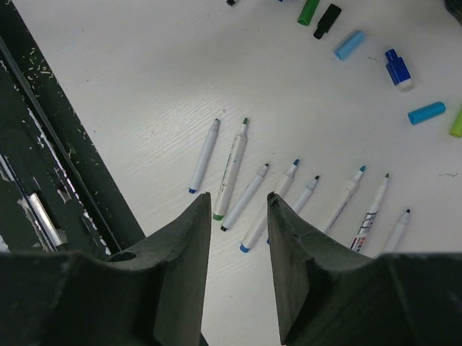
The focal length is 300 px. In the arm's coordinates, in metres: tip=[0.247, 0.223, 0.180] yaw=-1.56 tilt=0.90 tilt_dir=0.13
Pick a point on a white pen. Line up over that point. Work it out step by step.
White pen: pixel (240, 139)
Where the gripper would land: (263, 179)
Error right in the picture ~ -0.025 m
Error up in the picture ~ 0.041 m
Picture right, in the arm's axes = (cos(yaw), sin(yaw)) = (cos(-1.56), sin(-1.56)) = (0.011, -1.000)
Picture up, in the arm's axes = (-sin(yaw), cos(yaw)) = (1.000, 0.011)
Move = error right * picture right + error up * picture up = -0.025 * (0.011, -1.000) + 0.041 * (1.000, 0.011) = (0.041, 0.025) m
Target = tip + move = (0.247, 0.223) + (0.041, 0.025) = (0.288, 0.248) m
Distance to move = sqrt(0.041**2 + 0.025**2) = 0.048 m
Lined up to begin with (within 0.02 m)? 0.048 >= 0.02, so no
